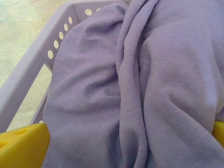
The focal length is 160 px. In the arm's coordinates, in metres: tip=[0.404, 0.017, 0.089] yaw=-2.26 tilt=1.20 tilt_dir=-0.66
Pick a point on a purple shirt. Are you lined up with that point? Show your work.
Purple shirt: pixel (160, 74)
Going straight down, the gripper lands at: (127, 131)
Gap right in the picture: about 0.019 m
Gap up in the picture: about 0.016 m
Picture right, in the arm's axes = (cos(yaw), sin(yaw)) = (cos(-2.26), sin(-2.26)) = (-0.636, -0.772)
Picture up, in the arm's axes = (-sin(yaw), cos(yaw)) = (0.772, -0.636)
Move = gap right * picture right + gap up * picture up = 0.019 * (-0.636, -0.772) + 0.016 * (0.772, -0.636) = (0.000, -0.025) m
Target = tip + move = (0.404, 0.017) + (0.000, -0.025) = (0.404, -0.008) m
Length of the move = sqrt(0.000^2 + (-0.025)^2) = 0.025 m
Lined up (within 0.02 m)? 0.025 >= 0.02, so no
